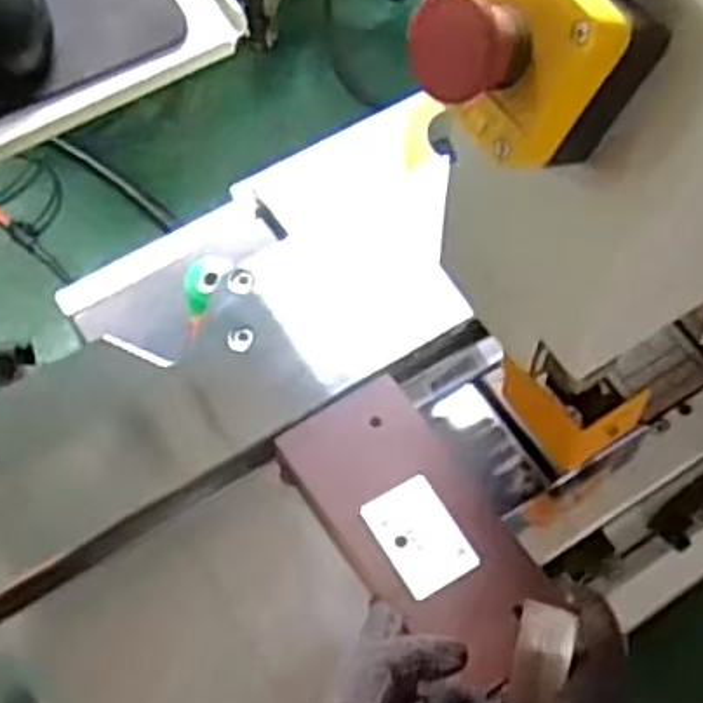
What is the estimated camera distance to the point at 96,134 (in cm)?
189.0

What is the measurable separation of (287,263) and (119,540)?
0.52 m

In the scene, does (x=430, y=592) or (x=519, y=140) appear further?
(x=430, y=592)

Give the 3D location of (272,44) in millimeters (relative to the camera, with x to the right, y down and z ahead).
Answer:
(-145, -565, 1955)

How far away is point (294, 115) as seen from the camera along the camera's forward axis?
1905 millimetres

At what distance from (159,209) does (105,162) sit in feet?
0.42

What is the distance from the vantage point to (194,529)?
2.48m

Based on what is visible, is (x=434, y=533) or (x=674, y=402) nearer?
(x=434, y=533)

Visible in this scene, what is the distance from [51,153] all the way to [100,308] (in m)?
0.94

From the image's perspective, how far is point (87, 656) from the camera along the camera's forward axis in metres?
2.40

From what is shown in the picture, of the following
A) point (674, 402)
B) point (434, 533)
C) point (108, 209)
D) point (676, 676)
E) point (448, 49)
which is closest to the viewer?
point (448, 49)

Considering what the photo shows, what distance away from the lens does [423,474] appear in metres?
0.57

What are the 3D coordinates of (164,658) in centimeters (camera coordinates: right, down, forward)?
(-44.2, 72.7, 243.7)

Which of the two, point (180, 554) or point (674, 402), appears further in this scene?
point (180, 554)

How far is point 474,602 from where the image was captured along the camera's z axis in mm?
539

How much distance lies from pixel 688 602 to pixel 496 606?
98.4cm

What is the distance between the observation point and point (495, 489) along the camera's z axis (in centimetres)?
59.3

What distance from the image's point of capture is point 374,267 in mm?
1054

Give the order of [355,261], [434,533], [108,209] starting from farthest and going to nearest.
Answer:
[108,209], [355,261], [434,533]

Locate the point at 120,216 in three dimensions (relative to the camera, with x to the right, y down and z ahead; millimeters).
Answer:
(-401, -234, 1842)

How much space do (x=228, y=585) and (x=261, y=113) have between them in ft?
3.69

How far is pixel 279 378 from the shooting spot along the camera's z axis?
2.008ft

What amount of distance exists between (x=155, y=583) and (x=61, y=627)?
229 mm
